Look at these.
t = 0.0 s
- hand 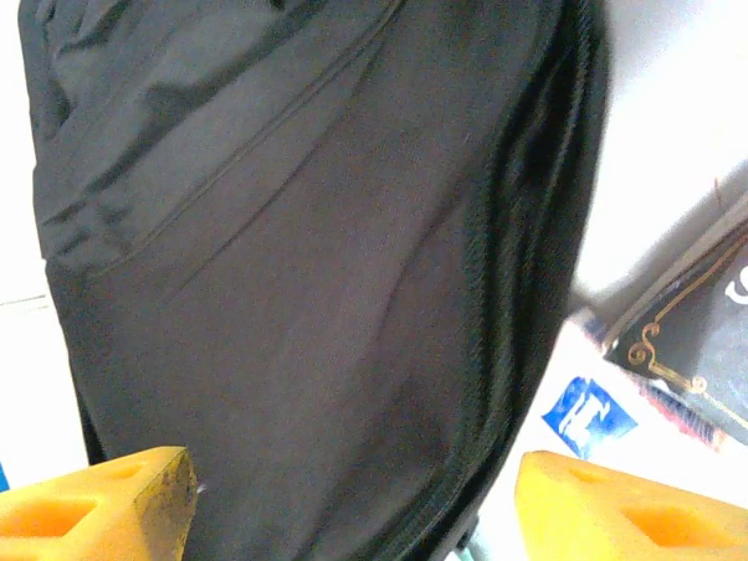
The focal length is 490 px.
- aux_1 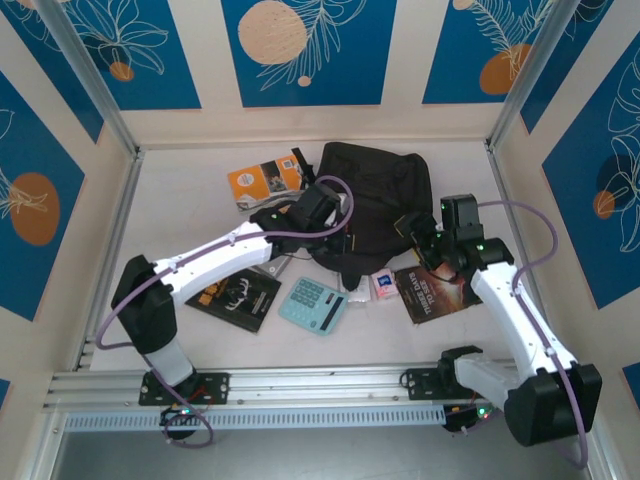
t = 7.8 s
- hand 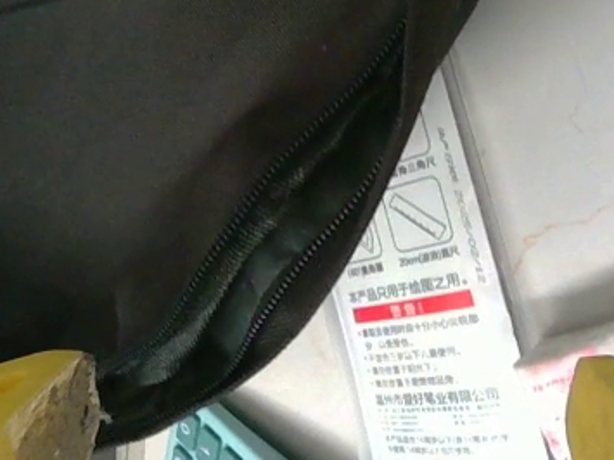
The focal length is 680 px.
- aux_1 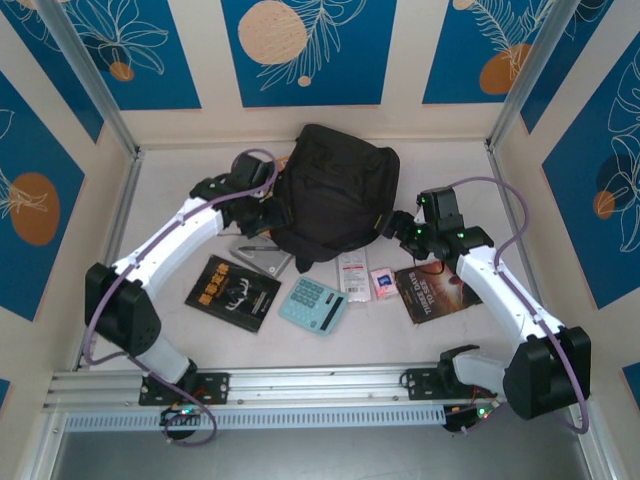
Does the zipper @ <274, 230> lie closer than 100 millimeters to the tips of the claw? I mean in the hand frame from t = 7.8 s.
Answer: yes
